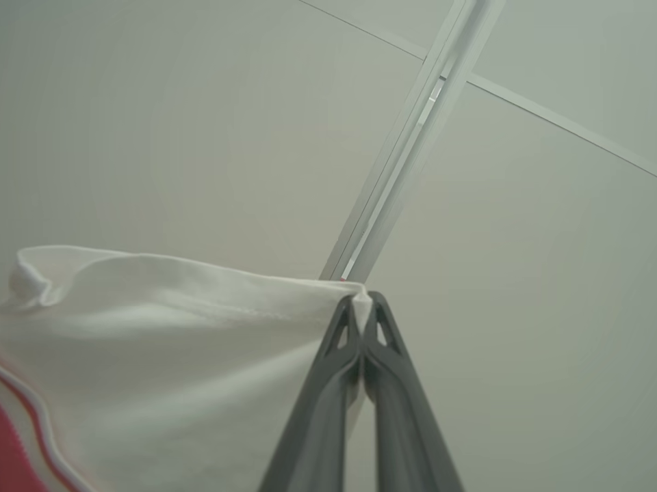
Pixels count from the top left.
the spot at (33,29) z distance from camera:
564 mm
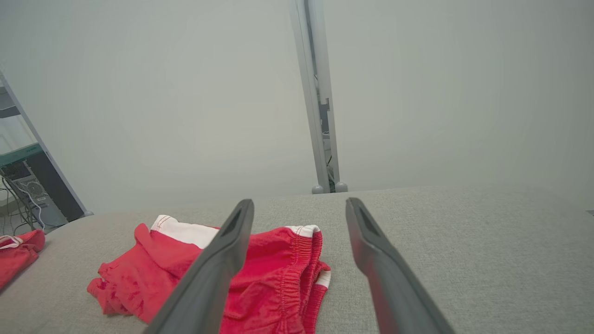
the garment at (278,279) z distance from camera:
193 mm
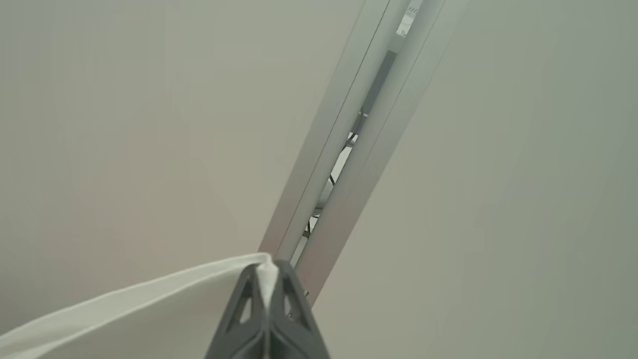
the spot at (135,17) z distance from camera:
357 mm
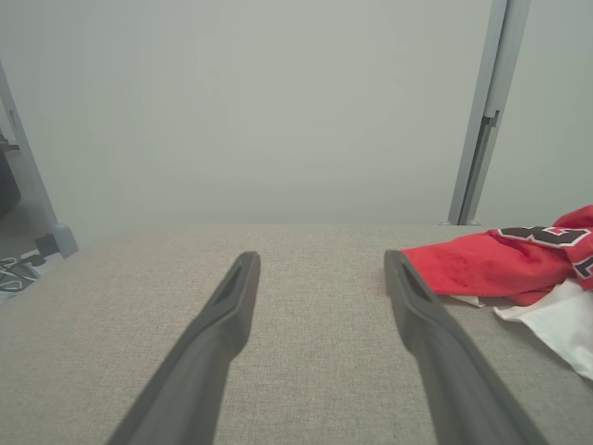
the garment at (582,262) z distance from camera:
227 mm
